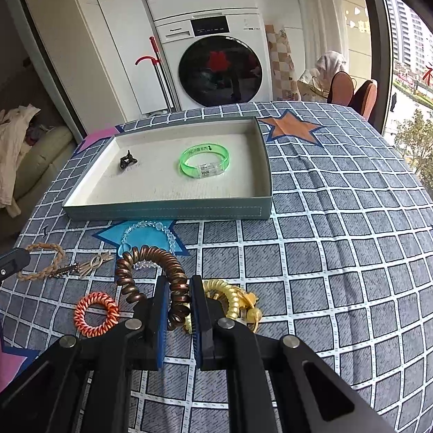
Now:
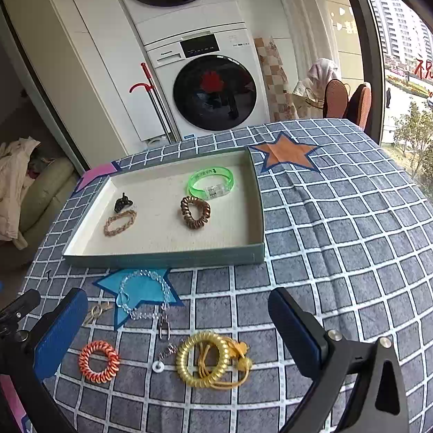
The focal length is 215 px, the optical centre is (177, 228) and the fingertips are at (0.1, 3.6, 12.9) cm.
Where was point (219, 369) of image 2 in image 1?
[229, 317]
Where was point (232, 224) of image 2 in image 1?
[239, 181]
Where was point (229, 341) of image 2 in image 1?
[238, 290]
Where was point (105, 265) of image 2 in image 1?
[106, 218]
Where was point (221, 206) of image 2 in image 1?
[227, 165]
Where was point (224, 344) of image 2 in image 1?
[233, 293]
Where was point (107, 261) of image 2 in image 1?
[109, 214]
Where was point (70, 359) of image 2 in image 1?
[64, 314]
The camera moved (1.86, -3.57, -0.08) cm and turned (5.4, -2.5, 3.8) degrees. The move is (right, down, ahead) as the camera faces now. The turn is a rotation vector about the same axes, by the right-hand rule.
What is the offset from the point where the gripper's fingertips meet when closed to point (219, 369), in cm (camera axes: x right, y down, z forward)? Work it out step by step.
Same point in image 1: (229, 317)
Lens distortion: too large to triangulate
Depth by eye ≈ 15.2 cm
Right of the camera ≈ 3.6 cm
Down from the camera ≈ 12.1 cm
Offset = (right, down, depth) − fingertips = (3.6, 12.1, 15.2) − (0.1, 3.6, 12.9) = (3.5, 8.5, 2.3) cm
Between the fingers? no
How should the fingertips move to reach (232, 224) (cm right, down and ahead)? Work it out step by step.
Same point in image 1: (239, 181)
Lens distortion: small
Without the rotation = (239, 181) rotated by (-5.4, 2.5, -3.8) degrees = (246, 197)
Shift in y = 197 − 224 = -27 px
Pixels from centre = 197 − 228 = -31 px
Depth = (focal length × move down − pixels from centre × move ahead) ÷ shift = (215 × (-3.57) − (-31) × (-0.08)) ÷ (-27) = (-767.55 − 2.48) ÷ (-27) = -770.03 ÷ (-27) = 28.5 cm
Right of the camera ≈ 7.6 cm
Down from the camera ≈ -0.6 cm
Offset = (right, down, depth) − fingertips = (7.6, -0.6, 28.5) − (0.1, 3.6, 12.9) = (7.5, -4.2, 15.6) cm
Between the fingers? no
